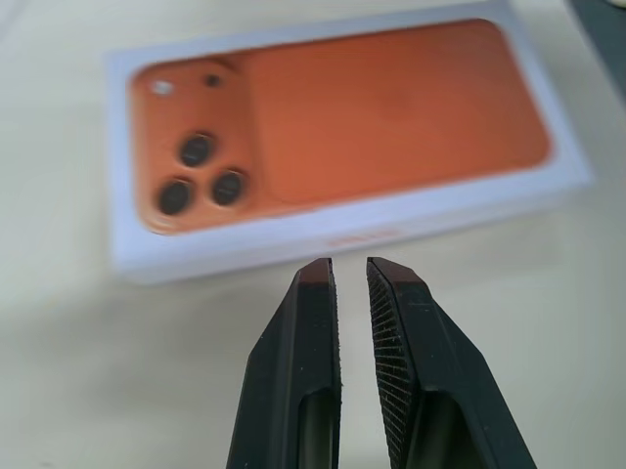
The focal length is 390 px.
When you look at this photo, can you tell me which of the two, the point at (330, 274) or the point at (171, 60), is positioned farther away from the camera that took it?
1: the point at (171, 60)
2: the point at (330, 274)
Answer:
1
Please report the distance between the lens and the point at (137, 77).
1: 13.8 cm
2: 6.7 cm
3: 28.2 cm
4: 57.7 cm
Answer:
1
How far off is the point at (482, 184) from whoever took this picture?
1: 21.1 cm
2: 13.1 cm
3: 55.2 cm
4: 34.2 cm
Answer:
2
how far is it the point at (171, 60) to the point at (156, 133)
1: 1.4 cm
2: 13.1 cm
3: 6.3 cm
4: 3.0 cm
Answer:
4
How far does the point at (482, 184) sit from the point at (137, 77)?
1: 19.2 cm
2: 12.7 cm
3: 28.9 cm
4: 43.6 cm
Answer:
2
